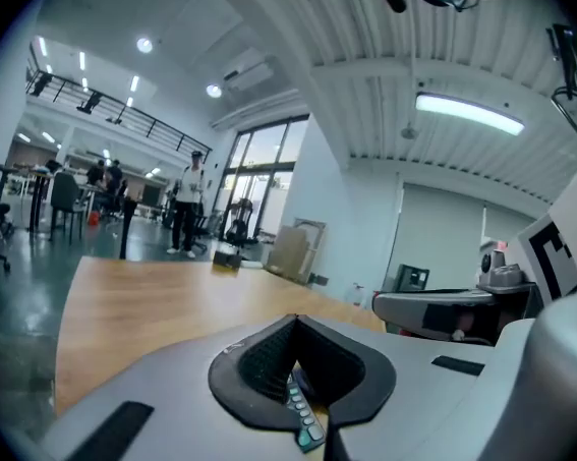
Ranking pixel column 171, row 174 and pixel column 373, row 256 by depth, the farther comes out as pixel column 171, row 174.
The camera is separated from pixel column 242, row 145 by 17.3 feet.
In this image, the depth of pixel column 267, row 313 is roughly 1.6 feet.
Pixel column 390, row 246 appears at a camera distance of 7.7 feet.
